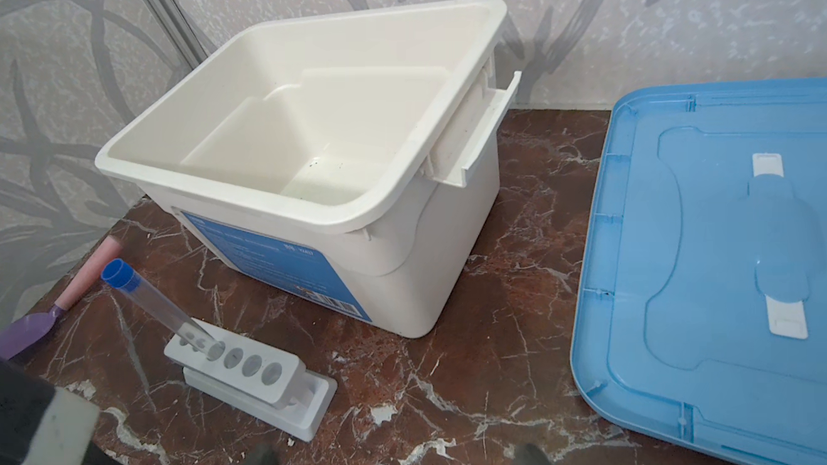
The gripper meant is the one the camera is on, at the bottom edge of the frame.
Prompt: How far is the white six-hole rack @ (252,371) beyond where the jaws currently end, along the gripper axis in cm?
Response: 20 centimeters.

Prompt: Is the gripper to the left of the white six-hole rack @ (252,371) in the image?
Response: No.

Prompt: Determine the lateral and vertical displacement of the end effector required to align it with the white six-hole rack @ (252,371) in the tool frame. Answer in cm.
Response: 11 centimeters to the left, then 17 centimeters down.

